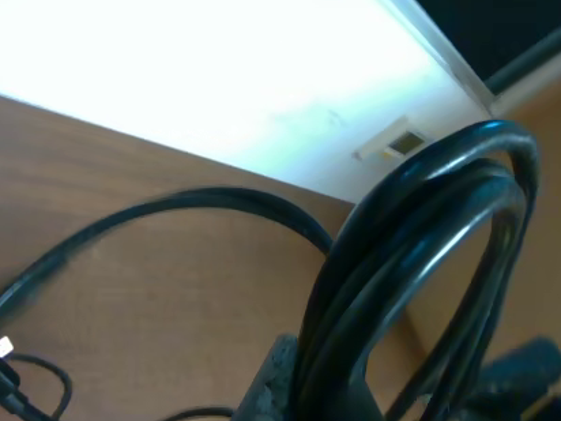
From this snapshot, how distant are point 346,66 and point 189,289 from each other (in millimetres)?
388

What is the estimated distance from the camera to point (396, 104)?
2.514ft

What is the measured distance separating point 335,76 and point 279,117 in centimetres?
11.1

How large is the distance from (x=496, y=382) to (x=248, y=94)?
0.525m

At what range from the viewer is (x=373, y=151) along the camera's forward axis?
0.883m

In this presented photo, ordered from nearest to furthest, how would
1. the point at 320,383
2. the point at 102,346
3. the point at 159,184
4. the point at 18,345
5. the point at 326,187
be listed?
the point at 320,383
the point at 18,345
the point at 102,346
the point at 159,184
the point at 326,187

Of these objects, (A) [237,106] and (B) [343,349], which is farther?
(A) [237,106]

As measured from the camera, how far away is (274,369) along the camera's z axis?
76mm

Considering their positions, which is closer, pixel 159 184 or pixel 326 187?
pixel 159 184

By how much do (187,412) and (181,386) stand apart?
0.090 ft

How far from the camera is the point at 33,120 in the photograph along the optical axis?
54.7 cm

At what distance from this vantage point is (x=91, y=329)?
1.523ft

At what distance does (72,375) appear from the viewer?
1.407 ft

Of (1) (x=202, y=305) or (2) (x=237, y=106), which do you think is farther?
(2) (x=237, y=106)

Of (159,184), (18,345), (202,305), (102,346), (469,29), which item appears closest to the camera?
(18,345)

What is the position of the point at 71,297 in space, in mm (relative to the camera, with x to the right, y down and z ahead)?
(-210, 88, 467)

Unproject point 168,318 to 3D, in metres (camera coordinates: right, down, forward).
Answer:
(-0.130, 0.126, 0.534)

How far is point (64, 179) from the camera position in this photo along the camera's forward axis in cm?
53.6

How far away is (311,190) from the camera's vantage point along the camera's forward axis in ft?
3.108

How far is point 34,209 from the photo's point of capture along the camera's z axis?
0.489 meters

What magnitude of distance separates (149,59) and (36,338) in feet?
1.085

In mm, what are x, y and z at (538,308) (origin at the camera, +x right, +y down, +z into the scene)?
(500, 190, 814)

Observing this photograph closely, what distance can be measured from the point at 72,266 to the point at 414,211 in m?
0.479
